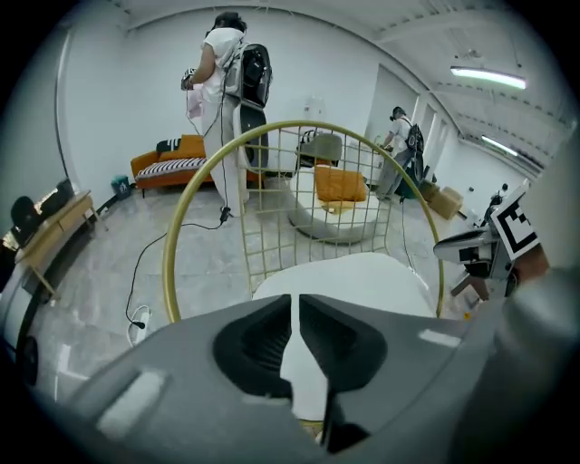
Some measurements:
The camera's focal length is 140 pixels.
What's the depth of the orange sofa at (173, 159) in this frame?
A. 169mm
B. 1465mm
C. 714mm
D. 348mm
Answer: B
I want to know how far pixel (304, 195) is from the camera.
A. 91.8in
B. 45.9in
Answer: B
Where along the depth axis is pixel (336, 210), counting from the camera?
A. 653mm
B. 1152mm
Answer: B
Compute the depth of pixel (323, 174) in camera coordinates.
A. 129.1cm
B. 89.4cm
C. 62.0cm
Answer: A
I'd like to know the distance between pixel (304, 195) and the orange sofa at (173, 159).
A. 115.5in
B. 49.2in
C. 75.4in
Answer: C
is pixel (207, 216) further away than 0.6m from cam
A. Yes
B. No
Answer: A
